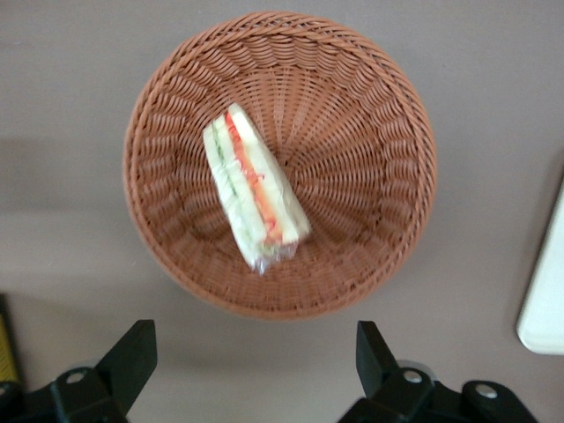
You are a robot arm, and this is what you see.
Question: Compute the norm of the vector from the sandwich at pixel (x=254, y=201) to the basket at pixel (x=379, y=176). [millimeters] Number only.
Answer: 152

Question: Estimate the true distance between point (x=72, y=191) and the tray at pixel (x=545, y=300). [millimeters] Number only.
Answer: 574

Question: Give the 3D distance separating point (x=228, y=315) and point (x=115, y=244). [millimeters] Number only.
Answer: 162

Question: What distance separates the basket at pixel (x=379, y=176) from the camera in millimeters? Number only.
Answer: 359

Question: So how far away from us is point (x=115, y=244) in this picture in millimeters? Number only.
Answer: 405

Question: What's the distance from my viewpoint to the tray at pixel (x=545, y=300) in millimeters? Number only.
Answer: 415

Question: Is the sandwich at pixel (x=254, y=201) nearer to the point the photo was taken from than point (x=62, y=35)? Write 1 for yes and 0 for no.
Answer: 1

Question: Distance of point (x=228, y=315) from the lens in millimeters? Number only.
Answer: 435

